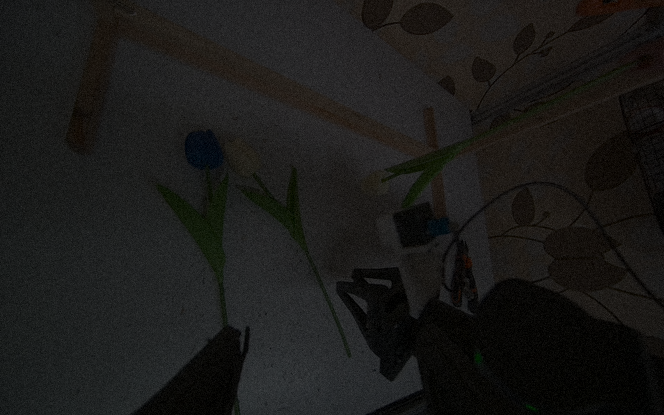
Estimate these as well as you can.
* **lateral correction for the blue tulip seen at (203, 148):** left
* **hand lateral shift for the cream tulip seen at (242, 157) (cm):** left: 11.1
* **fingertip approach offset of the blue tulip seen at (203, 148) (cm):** 20.0
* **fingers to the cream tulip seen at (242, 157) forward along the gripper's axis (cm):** 22.3
